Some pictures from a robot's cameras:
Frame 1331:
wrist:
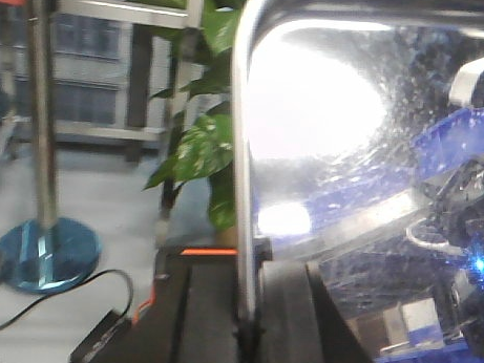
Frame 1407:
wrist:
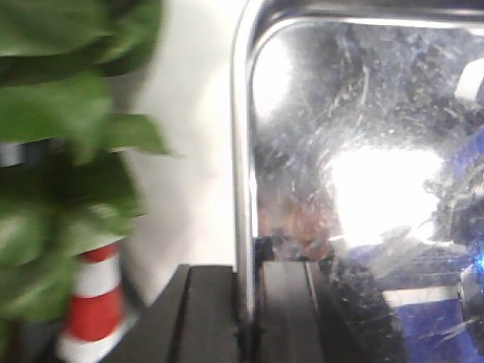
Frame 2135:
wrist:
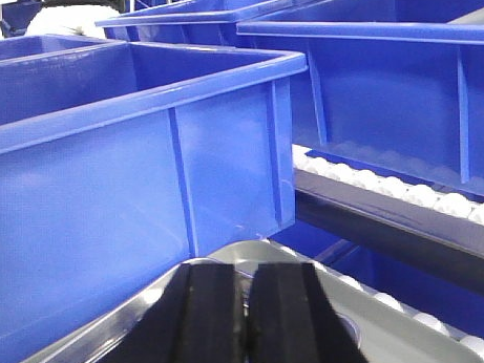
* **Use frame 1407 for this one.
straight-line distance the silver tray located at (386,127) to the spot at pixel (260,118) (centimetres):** 3.9
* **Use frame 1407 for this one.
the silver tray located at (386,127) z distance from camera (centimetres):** 15.5
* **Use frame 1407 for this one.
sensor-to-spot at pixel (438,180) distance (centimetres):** 15.8
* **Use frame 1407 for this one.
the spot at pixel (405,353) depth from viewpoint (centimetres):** 15.4
